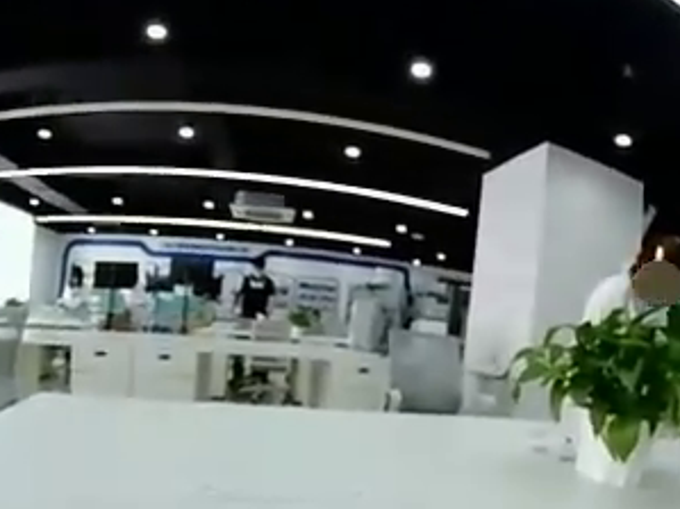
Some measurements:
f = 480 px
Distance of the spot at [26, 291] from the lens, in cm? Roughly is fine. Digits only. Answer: 515
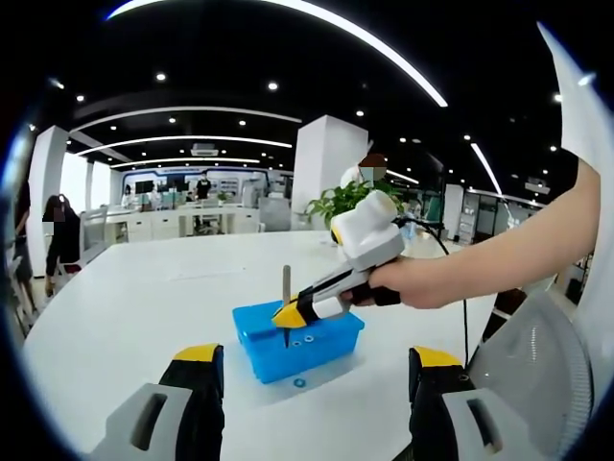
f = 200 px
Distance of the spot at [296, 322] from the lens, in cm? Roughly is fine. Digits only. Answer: 23
